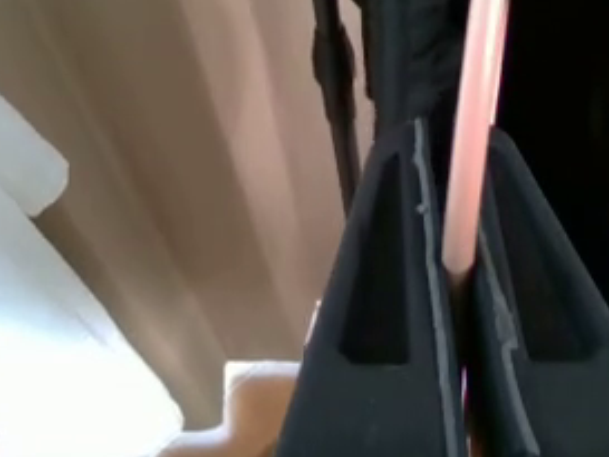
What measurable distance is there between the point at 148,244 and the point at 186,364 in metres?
0.23

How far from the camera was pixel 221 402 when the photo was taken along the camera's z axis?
1264 mm

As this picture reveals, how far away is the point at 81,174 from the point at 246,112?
217 mm

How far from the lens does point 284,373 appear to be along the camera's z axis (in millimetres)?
1307

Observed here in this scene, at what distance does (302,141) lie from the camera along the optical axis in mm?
1016

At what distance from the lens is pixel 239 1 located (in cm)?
80.6

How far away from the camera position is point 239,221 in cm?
98.7

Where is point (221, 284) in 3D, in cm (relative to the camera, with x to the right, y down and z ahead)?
(-11.5, 8.0, 109.9)

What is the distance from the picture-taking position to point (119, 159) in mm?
851

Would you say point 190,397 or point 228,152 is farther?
point 190,397

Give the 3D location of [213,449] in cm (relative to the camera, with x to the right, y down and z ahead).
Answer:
(-14.3, 36.2, 124.8)

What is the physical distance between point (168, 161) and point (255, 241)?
0.21 m

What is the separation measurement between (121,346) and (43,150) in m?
0.25

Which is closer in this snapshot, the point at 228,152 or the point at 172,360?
the point at 228,152

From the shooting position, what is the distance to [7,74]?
63.4 centimetres

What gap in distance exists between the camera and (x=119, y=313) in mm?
852

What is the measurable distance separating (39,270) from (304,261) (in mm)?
609

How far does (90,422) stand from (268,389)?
1.765ft

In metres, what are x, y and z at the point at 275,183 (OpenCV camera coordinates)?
(-0.035, -0.064, 1.030)

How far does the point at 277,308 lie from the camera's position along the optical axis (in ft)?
3.90
